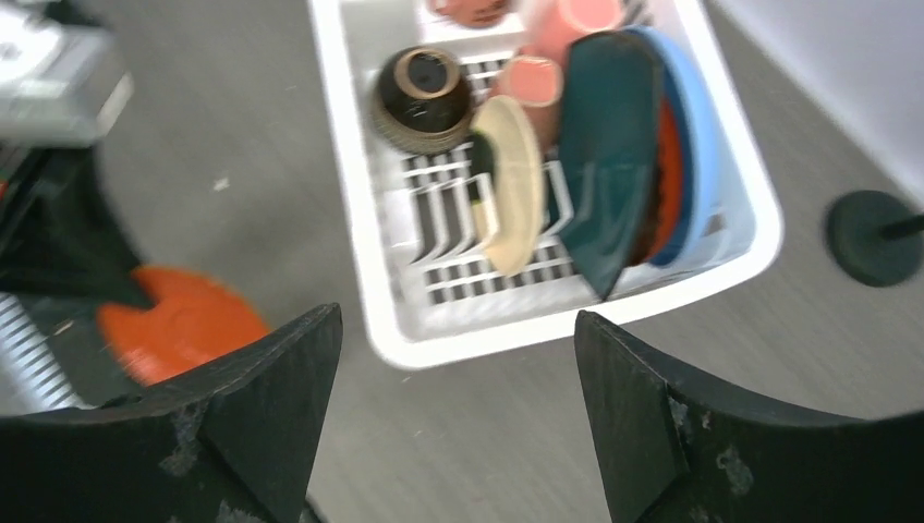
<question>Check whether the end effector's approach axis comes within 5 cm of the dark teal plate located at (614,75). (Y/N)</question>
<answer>N</answer>
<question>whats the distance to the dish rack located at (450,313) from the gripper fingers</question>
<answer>The fingertips are 0.304 m from the dish rack located at (450,313).</answer>
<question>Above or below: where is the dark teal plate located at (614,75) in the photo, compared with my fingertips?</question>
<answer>The dark teal plate located at (614,75) appears above the fingertips in the photo.</answer>
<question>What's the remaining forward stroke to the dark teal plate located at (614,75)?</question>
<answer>0.229 m forward.</answer>
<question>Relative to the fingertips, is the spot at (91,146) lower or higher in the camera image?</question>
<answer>The spot at (91,146) is higher in the camera image.</answer>
